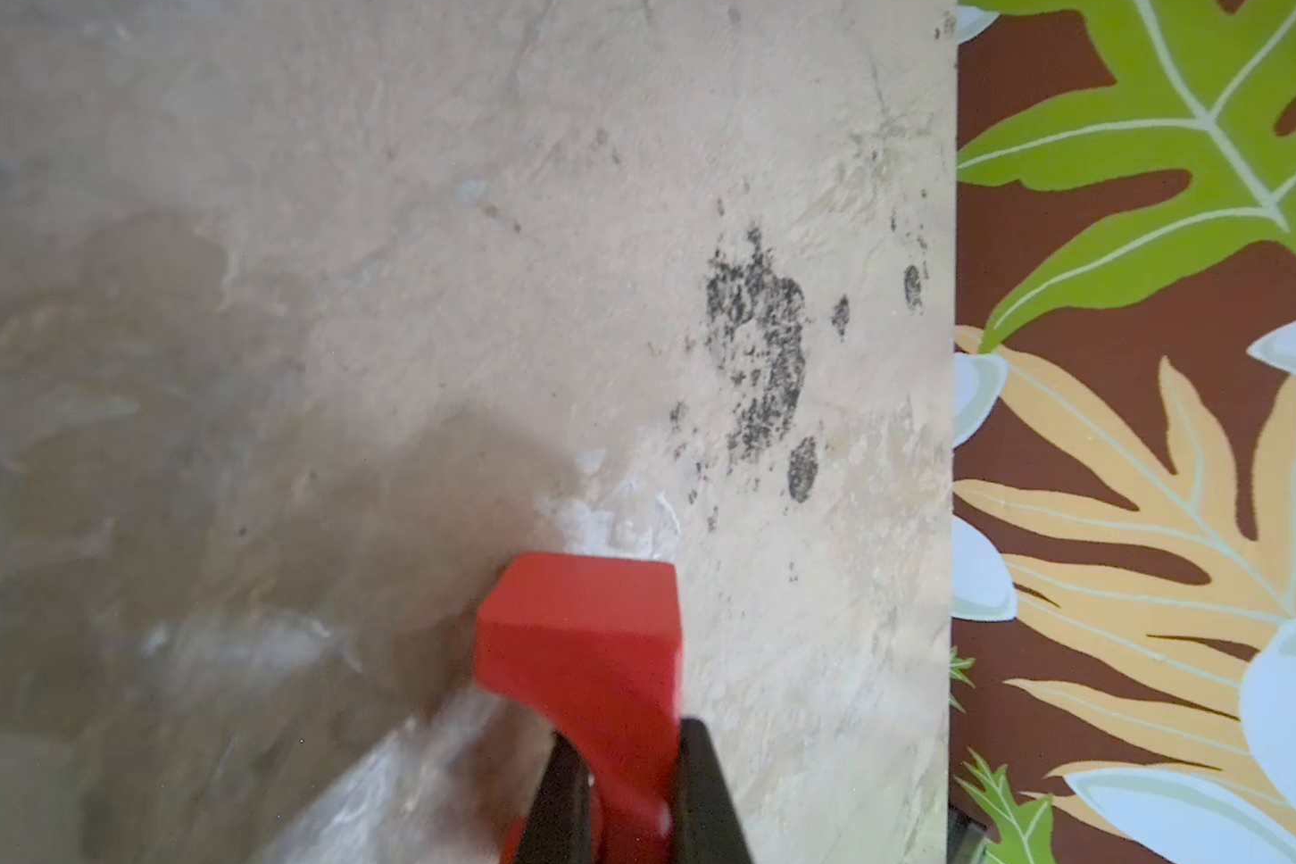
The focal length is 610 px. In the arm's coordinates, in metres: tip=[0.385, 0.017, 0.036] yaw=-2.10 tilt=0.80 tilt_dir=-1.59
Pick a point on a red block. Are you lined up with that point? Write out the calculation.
Red block: at (589, 676)
Where the gripper would land if it went straight down: (510, 689)
Error right in the picture ≈ -0.007 m, after correcting for the viewing angle (in raw pixels, the point is right of the landing spot)
Error up in the picture ≈ 0.018 m
Picture right, in the arm's axes = (cos(yaw), sin(yaw)) = (cos(-2.10), sin(-2.10)) = (-0.505, -0.863)
Picture up, in the arm's axes = (-sin(yaw), cos(yaw)) = (0.863, -0.505)
Move = error right × picture right + error up × picture up = -0.007 × (-0.505, -0.863) + 0.018 × (0.863, -0.505) = (0.019, -0.003) m
Goal = tip + move = (0.385, 0.017) + (0.019, -0.003) = (0.404, 0.014) m
Length of the move = √(0.019² + (-0.003)²) = 0.019 m
Lined up (within 0.02 m)? 0.019 < 0.02, so yes
